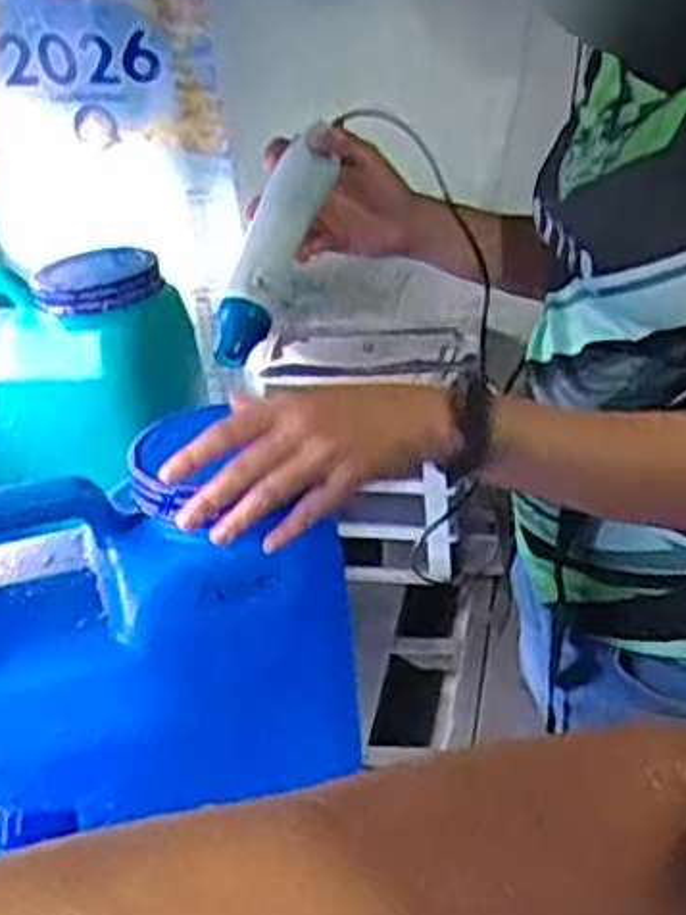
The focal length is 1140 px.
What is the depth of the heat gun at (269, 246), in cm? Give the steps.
Edges: (326, 126), (219, 365)
True span ≈ 19.5 cm
Apparent span = √((326 − 219)² + (365 − 126)²) = 262 px
Depth = focal length × true span / apparent span = 1140 × 19.5 / 262 = 84.8 cm
